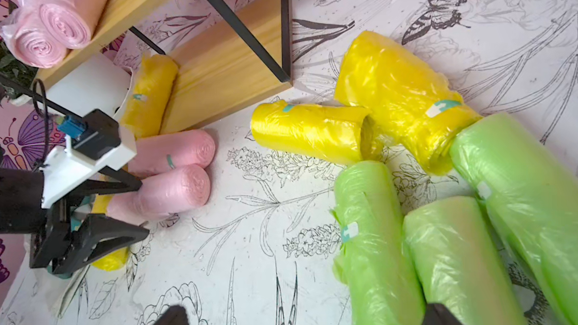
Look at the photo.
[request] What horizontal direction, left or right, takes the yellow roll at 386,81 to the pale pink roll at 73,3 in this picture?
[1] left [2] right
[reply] 1
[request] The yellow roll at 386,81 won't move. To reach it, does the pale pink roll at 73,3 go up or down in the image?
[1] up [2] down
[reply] 2
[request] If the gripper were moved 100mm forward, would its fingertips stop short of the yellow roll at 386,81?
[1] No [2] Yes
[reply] 2
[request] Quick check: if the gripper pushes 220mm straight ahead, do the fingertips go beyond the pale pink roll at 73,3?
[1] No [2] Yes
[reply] 1
